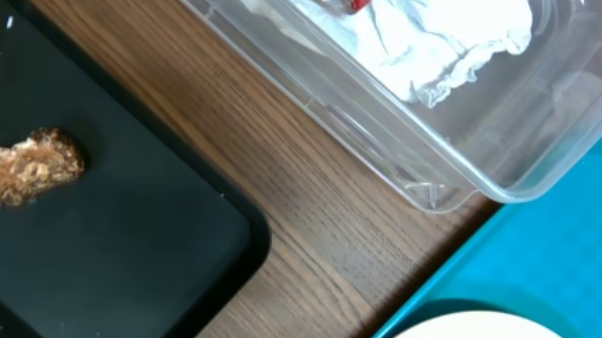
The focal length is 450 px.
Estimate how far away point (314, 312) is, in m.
0.304
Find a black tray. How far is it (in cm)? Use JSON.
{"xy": [79, 281], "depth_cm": 29.6}
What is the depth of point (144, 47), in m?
0.293
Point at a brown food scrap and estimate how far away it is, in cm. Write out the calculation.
Pixel: (18, 171)
Edge pixels: (16, 144), (39, 193)
Size in the image = sqrt((39 - 16)**2 + (193 - 144)**2) = 54 px
True size ~ 3.2 cm
Distance = focal length * true size / size in the image = 450 * 3.2 / 54 = 26.7 cm
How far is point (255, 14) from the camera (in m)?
0.250
